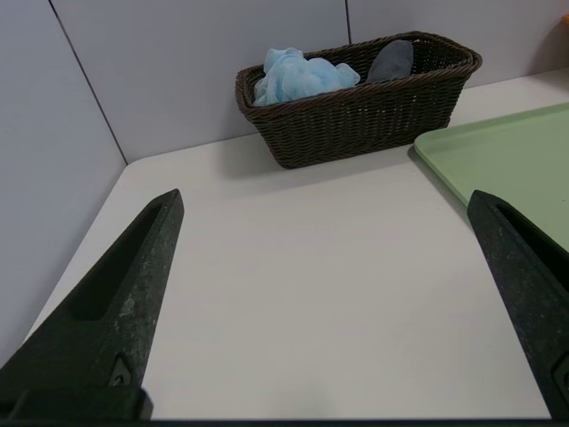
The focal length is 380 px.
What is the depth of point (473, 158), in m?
0.443
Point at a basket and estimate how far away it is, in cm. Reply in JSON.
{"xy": [344, 123], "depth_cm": 46.7}
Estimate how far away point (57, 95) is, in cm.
49.7
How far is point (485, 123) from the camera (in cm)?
49.1
